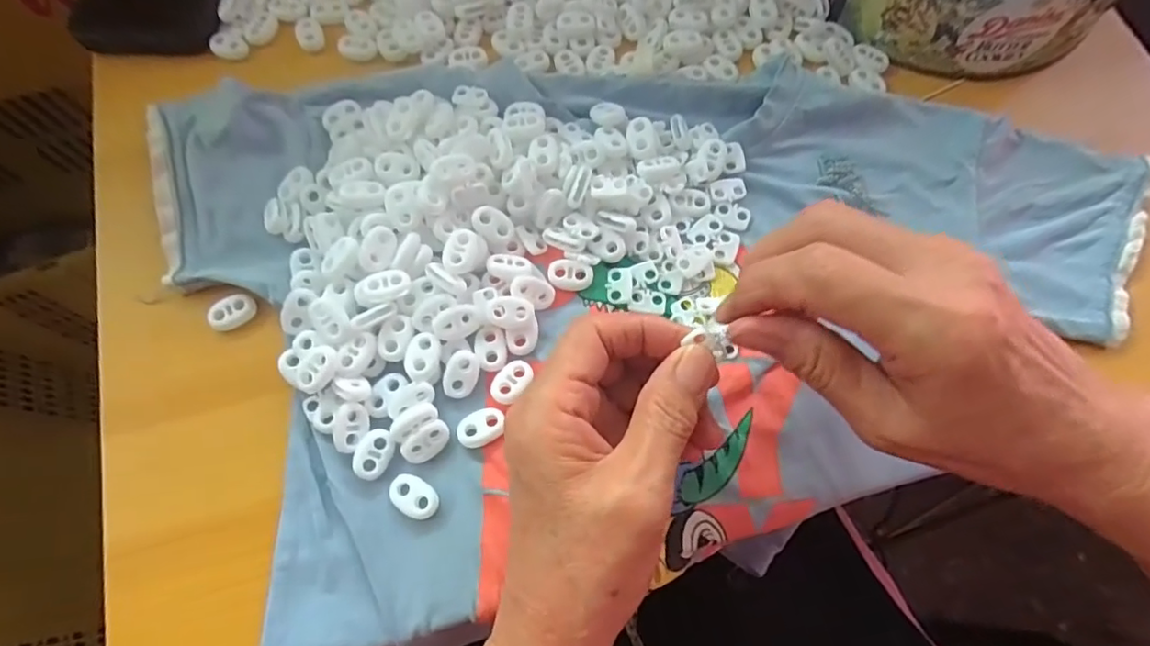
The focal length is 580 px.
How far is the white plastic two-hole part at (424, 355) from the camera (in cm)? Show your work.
Opposite edges: (422, 332), (422, 381)
Physical size ≈ 2.3 cm
Size in the image = 381 − 332 = 49 px
Depth = focal length × physical size / size in the image = 580 × 2.3 / 49 = 27.2 cm
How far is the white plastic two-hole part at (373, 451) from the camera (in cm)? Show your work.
Opposite edges: (373, 429), (373, 480)
Physical size ≈ 2.3 cm
Size in the image = 480 − 429 = 51 px
Depth = focal length × physical size / size in the image = 580 × 2.3 / 51 = 26.2 cm
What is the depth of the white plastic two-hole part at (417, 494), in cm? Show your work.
Opposite edges: (388, 496), (438, 496)
Physical size ≈ 2.2 cm
Size in the image = 438 − 388 = 50 px
Depth = focal length × physical size / size in the image = 580 × 2.2 / 50 = 25.5 cm
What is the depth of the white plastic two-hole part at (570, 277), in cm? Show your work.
Opposite edges: (546, 275), (593, 275)
Physical size ≈ 2.4 cm
Size in the image = 593 − 546 = 47 px
Depth = focal length × physical size / size in the image = 580 × 2.4 / 47 = 29.6 cm
